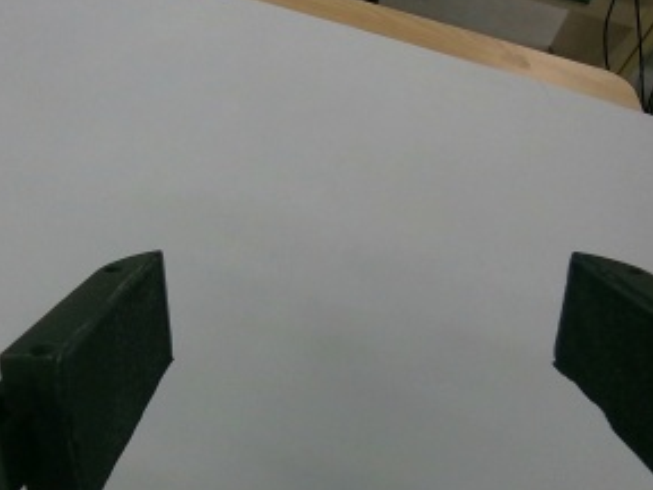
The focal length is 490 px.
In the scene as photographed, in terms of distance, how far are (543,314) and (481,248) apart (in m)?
0.037

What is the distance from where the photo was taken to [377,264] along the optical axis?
202 millimetres

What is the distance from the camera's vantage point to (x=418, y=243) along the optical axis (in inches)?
8.39

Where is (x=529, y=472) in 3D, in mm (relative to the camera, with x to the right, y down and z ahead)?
(65, 73, 157)

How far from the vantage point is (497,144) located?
0.892ft

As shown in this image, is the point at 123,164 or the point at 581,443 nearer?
the point at 581,443

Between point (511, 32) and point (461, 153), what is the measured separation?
1.607m

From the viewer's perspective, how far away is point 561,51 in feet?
4.892

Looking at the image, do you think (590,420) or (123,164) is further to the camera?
(123,164)

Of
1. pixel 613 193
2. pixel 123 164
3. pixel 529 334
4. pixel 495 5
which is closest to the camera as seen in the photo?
pixel 529 334

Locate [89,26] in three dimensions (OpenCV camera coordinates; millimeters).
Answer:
(-137, -126, 281)

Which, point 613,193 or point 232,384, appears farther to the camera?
point 613,193

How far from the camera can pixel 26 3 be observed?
0.285 metres

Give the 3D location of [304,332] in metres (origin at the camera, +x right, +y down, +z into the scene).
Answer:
(-0.008, 0.031, 0.176)

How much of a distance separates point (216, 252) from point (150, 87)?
0.376ft

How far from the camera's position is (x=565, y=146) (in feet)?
0.927

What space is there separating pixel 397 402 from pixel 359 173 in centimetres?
11.2

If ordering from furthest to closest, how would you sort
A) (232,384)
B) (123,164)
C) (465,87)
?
(465,87)
(123,164)
(232,384)

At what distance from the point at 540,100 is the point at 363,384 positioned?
9.22 inches

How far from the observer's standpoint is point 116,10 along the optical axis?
0.297 metres

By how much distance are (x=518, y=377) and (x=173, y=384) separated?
12.0 cm

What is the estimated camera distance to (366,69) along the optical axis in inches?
11.80

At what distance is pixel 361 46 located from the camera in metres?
0.317
